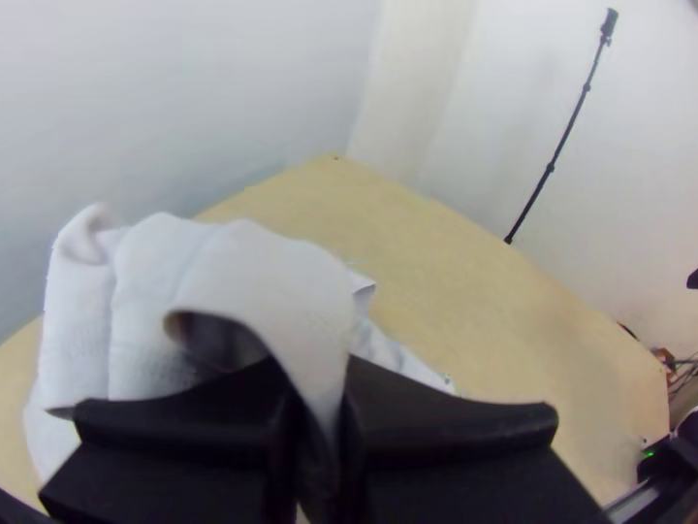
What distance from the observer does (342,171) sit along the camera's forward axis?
51.2 centimetres

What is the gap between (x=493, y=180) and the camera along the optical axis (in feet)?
5.292

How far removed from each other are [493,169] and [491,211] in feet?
0.771

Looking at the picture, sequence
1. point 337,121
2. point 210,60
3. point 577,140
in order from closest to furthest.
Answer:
1. point 210,60
2. point 337,121
3. point 577,140

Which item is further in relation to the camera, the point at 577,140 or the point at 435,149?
the point at 435,149

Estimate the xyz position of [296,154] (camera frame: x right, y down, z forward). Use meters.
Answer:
(-0.111, -0.233, 0.694)

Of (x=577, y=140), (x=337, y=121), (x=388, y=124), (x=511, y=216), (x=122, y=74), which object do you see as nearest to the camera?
(x=122, y=74)

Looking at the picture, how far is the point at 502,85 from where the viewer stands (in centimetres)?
133.2

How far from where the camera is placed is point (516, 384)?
301 mm

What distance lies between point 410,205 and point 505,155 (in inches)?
52.18

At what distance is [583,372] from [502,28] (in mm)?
1540

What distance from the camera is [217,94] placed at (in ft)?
1.405

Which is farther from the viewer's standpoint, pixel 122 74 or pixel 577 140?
pixel 577 140

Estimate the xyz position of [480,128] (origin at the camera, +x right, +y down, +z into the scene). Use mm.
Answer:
(678, -670, 1512)

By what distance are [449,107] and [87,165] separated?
1633 millimetres

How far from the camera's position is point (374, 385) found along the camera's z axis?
0.220ft

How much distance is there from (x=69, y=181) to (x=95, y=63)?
146 millimetres

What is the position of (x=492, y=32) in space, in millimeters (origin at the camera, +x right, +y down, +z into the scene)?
(712, -1075, 1201)

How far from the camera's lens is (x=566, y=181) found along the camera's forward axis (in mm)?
1370

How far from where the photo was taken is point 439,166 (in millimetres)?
1736

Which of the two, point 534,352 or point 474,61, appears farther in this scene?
point 474,61

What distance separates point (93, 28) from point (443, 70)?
1366mm

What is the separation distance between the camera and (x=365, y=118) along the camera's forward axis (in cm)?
89.1
